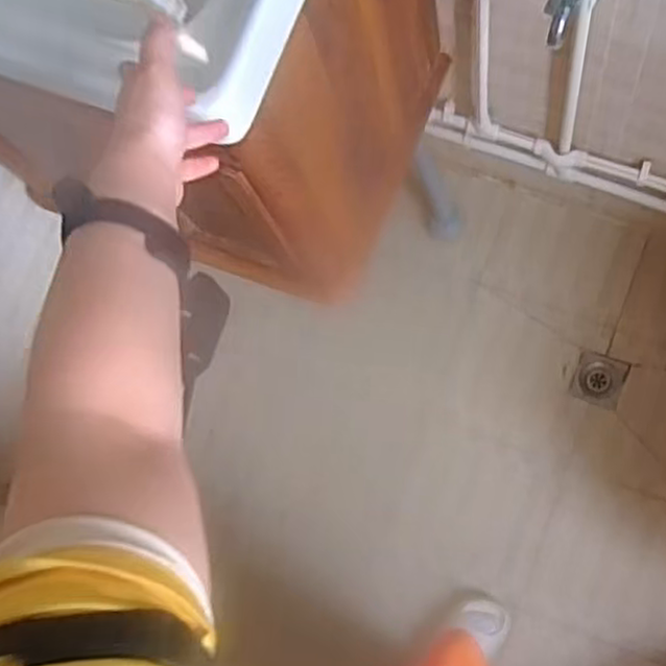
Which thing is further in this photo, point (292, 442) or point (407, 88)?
point (292, 442)

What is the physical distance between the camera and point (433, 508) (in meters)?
1.300

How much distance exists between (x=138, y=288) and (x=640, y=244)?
1.163 m

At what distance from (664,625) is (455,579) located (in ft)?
1.300

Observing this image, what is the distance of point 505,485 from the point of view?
1242 mm

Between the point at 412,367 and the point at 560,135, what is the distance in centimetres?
48.1

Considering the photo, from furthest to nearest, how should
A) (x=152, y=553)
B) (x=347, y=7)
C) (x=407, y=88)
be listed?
(x=407, y=88) > (x=347, y=7) > (x=152, y=553)

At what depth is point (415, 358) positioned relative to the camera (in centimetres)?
134.4

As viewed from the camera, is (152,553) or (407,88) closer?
(152,553)

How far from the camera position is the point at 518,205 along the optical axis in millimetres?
1424

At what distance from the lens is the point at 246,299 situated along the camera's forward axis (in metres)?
1.400

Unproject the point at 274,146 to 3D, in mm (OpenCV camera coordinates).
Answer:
(-53, -188, 820)

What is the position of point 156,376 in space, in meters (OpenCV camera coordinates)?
(-0.085, 0.026, 0.372)

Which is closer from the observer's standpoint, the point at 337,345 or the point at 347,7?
the point at 347,7

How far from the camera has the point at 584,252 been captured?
137.2 centimetres

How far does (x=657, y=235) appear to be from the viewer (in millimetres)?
1294

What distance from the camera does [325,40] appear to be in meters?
0.838

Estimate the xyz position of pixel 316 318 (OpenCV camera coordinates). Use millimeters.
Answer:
(-21, -14, 1394)

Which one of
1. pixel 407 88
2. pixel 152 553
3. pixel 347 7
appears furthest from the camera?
pixel 407 88

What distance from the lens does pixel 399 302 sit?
54.36 inches

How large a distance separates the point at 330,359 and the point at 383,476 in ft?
0.824

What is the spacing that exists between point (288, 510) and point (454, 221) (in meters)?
0.657

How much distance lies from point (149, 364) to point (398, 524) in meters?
1.038
